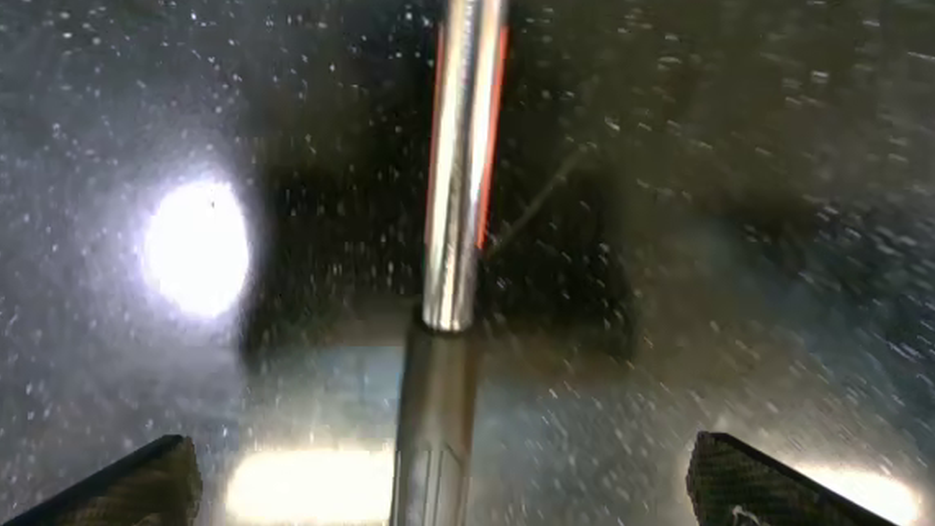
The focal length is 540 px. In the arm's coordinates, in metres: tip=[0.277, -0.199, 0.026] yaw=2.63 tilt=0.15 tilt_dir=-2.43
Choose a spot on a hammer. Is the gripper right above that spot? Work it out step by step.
Hammer: at (463, 144)
Where the gripper would land: (442, 373)
Gap right in the image ≈ 0.003 m
Gap up in the image ≈ 0.052 m
Image right, in the arm's axes = (cos(yaw), sin(yaw)) = (cos(2.63), sin(2.63)) = (-0.872, 0.490)
Image up, in the arm's axes = (-sin(yaw), cos(yaw)) = (-0.490, -0.872)
Move = gap right · image right + gap up · image up = 0.003 · (-0.872, 0.490) + 0.052 · (-0.490, -0.872) = (-0.028, -0.044) m
New position = tip + move = (0.277, -0.199) + (-0.028, -0.044) = (0.249, -0.243) m
Distance to move = √((-0.028)² + (-0.044)²) = 0.052 m
Lined up (within 0.02 m)? 0.052 ≥ 0.02, so no
